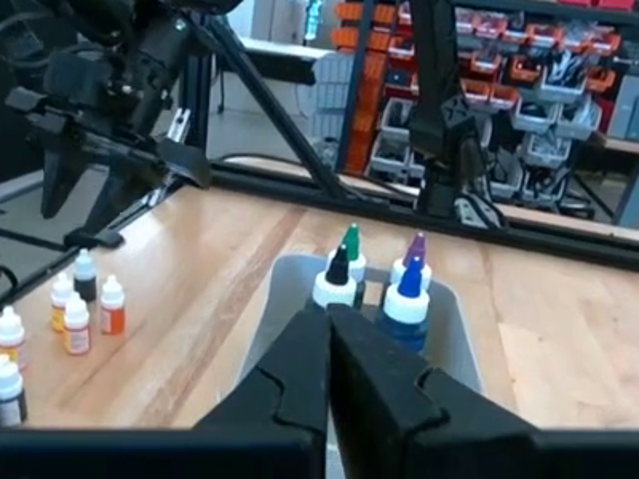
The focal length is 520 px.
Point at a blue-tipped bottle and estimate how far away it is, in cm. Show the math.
Location: (406, 302)
Edges: (386, 299), (428, 306)
Size in pixels = sqrt((428 - 386)^2 + (306 - 299)^2) = 43 px
Actual size: about 2.7 cm
Distance = focal length * actual size / size in pixels = 520 * 2.7 / 43 = 32.7 cm
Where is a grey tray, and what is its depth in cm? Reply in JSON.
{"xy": [296, 269], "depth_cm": 41.0}
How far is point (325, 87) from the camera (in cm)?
272.5
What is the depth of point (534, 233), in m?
0.69
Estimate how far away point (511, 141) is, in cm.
217.2
